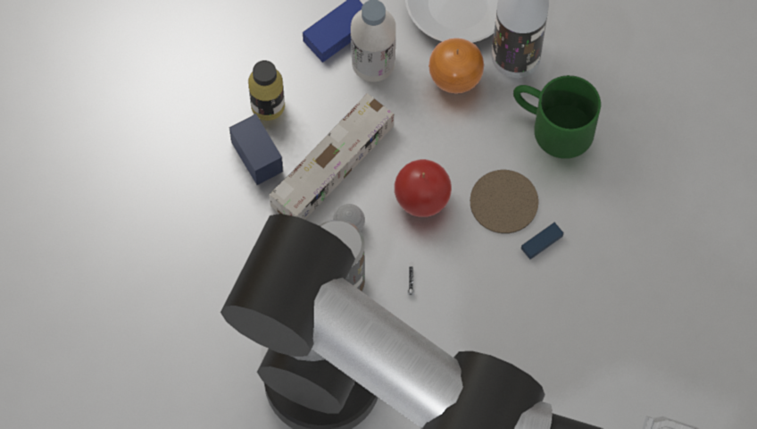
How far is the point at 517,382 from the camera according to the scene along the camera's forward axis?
2.219 metres

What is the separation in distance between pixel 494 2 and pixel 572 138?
24.4 centimetres

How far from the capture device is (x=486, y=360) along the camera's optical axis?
222.4cm

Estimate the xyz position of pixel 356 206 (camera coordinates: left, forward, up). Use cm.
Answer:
(2.7, 257.7, 0.9)

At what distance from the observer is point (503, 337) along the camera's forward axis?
8.349 feet

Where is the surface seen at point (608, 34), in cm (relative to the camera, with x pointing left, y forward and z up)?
(-30.0, 271.1, 23.5)

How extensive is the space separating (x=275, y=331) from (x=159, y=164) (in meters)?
0.476

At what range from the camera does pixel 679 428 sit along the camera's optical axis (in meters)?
2.252

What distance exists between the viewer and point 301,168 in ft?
8.510

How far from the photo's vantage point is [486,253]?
258.9 cm

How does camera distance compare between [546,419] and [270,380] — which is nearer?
[546,419]

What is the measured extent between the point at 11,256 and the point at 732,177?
0.911m

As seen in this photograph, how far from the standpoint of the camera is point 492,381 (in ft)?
7.261

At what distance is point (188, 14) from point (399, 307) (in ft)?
1.616

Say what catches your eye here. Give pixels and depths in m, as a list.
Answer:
- bottle (373, 42): 2.591 m

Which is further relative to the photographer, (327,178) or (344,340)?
(327,178)

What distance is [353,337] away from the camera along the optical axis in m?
2.222

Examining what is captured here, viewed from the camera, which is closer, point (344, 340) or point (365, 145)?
point (344, 340)
